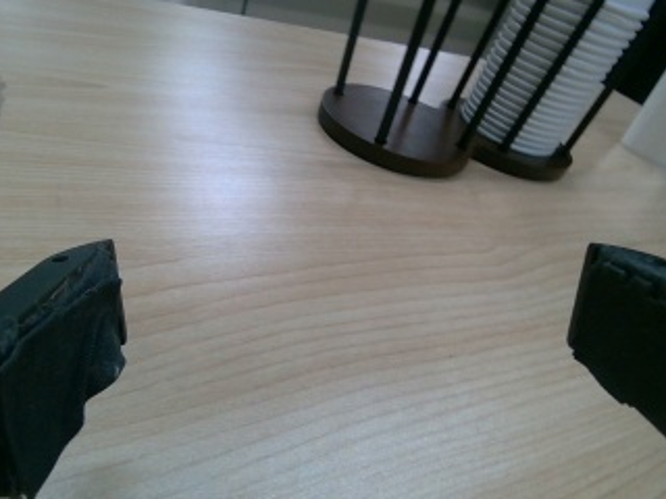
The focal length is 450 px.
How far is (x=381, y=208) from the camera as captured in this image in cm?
24.0

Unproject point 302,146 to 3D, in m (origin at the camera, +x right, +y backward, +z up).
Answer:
(-0.018, -0.268, 0.061)

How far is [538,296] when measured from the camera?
223 mm

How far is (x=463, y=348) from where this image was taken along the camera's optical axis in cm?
18.0

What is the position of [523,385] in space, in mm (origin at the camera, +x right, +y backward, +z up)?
(71, -175, -51)

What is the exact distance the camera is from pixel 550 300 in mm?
223

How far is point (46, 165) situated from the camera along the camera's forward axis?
0.186 metres

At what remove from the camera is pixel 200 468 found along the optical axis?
0.116 metres

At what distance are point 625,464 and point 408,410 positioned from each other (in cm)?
7.9

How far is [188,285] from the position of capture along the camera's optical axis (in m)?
0.161

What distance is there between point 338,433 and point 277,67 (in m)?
0.302

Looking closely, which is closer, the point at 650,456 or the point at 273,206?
the point at 650,456

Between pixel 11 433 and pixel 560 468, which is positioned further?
pixel 560 468

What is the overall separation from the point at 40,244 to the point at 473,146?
0.267 m

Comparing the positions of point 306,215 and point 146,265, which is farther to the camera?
point 306,215

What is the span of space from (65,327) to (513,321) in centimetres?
18.3

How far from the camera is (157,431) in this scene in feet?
0.391
